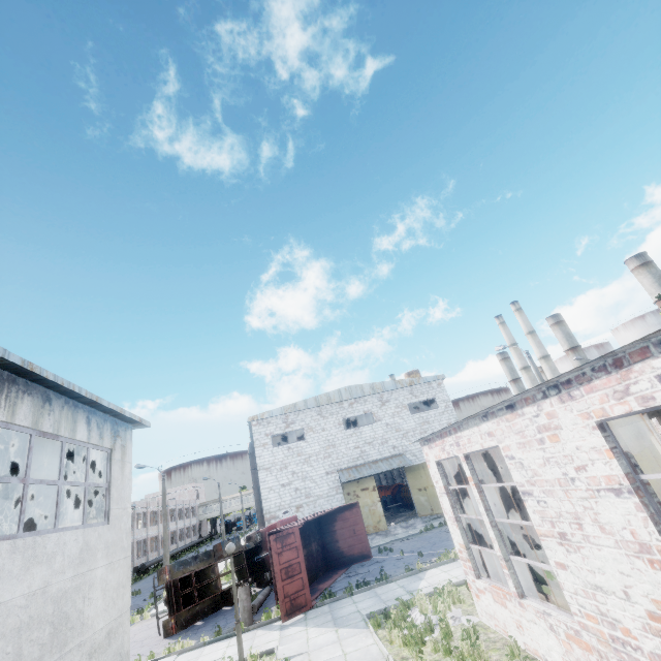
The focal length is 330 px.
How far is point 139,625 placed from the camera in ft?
61.6

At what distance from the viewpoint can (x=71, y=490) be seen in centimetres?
1070

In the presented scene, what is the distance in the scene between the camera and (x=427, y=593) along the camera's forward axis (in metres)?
12.0

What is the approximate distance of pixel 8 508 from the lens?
10320 mm

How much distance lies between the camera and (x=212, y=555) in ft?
60.4

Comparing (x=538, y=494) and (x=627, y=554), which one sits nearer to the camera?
(x=627, y=554)

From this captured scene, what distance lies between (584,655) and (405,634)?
4.78 metres

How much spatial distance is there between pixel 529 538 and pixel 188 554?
6181cm

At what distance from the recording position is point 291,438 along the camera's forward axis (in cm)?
4175

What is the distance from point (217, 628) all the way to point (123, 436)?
10534 mm

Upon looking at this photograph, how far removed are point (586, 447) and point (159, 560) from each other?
57.5 meters

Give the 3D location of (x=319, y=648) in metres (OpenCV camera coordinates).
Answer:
(-0.34, 9.93, 10.34)

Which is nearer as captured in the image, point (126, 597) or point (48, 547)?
point (48, 547)

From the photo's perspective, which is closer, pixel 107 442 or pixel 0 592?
pixel 0 592

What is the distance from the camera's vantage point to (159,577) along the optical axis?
644 inches

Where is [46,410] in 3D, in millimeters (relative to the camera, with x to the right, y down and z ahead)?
(-6598, 1863, 7691)

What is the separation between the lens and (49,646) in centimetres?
656

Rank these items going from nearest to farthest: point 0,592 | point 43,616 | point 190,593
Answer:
point 0,592 < point 43,616 < point 190,593

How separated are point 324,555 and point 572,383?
19.2 meters

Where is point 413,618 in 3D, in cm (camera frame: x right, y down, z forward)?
(258, 894, 1027)

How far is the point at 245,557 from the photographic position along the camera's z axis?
19.5 m

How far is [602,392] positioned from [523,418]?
1.83 metres

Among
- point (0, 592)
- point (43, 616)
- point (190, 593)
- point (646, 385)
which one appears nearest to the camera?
point (646, 385)
